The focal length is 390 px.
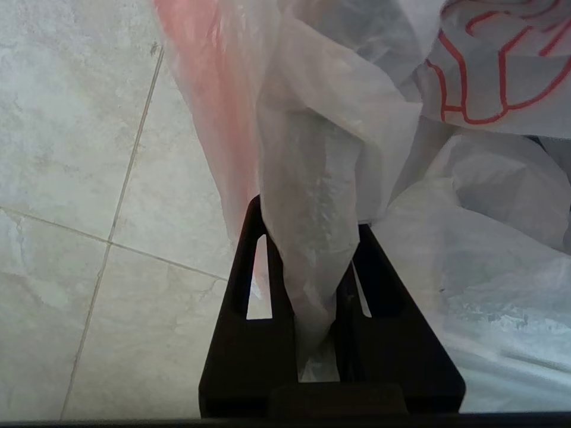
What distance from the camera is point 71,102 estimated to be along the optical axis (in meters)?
0.322

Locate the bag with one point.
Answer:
(310,238)

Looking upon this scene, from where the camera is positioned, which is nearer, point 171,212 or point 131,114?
point 131,114

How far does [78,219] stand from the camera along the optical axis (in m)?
0.369

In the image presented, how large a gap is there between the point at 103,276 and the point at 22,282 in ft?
0.289

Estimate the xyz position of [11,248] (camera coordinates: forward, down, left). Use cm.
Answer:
(37.7, 3.5, 27.9)

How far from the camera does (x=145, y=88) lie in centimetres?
32.2

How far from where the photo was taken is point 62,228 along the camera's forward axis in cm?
37.2

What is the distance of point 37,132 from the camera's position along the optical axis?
1.085 ft

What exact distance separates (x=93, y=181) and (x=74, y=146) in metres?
0.035

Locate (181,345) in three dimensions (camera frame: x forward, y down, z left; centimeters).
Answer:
(44.6, 15.4, 12.3)

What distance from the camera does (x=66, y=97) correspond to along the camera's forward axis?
320mm

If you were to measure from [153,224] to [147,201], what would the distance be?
0.026m

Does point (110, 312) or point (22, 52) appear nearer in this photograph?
point (22, 52)

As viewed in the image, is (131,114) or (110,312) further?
(110,312)

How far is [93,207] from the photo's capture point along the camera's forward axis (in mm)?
365

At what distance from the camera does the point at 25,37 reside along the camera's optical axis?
11.71 inches

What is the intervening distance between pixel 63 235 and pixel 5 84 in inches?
5.71
